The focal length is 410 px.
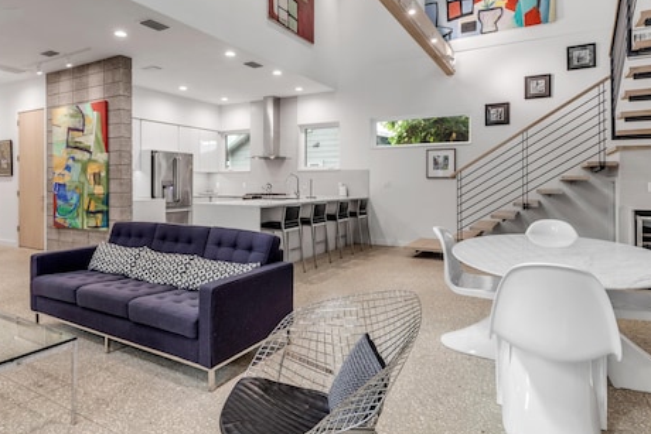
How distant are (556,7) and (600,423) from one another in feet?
20.3

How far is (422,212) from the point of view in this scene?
7.29m

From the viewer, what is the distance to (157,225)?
3.43 m

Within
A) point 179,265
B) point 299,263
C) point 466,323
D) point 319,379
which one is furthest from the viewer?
point 299,263

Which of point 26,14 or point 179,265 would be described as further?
point 26,14

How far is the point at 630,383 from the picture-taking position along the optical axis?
255 centimetres

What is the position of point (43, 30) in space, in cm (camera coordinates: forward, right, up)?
(435, -324, 214)

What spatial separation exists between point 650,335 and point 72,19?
605cm

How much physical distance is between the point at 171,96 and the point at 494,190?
610 centimetres

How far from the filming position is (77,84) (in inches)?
228

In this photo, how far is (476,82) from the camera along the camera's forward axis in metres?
6.77

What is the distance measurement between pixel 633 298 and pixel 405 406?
4.99 ft

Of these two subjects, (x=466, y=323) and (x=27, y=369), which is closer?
(x=27, y=369)

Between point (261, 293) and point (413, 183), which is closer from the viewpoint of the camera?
point (261, 293)

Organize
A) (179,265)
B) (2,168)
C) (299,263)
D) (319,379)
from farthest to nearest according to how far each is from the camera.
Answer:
(2,168), (299,263), (179,265), (319,379)

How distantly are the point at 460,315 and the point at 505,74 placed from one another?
453cm

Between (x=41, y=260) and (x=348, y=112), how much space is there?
19.1 ft

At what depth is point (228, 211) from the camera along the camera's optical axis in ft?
17.4

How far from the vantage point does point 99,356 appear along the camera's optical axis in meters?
2.72

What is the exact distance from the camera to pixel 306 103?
8.06 metres

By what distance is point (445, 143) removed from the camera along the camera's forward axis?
708cm

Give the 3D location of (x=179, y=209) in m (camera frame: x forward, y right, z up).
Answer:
(7.02, -2.58, 0.13)

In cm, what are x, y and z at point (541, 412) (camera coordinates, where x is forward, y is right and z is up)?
(197, 96, -87)
